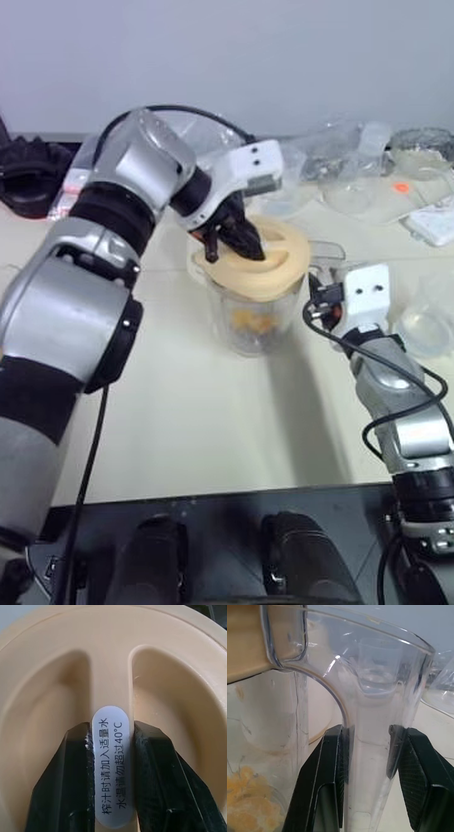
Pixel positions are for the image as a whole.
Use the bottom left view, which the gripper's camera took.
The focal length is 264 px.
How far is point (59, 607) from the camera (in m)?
0.109
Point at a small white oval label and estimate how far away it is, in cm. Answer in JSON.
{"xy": [110, 765], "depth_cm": 8.7}
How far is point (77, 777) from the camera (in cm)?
6.6
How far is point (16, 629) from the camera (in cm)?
10.6
